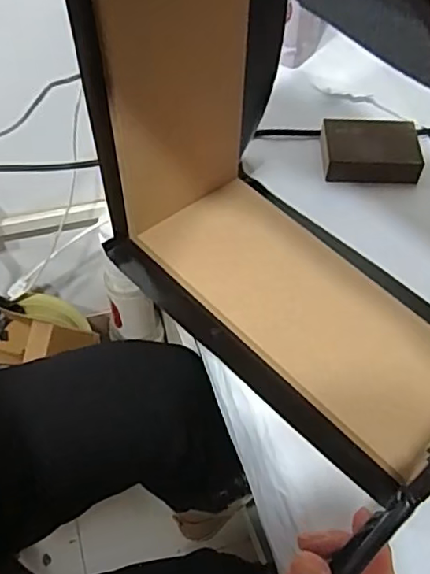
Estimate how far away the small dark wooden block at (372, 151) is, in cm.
58.3
